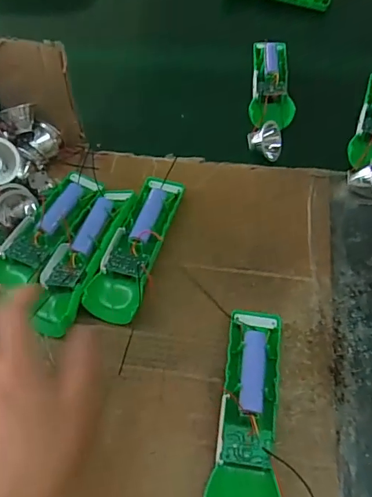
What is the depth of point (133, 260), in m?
0.421
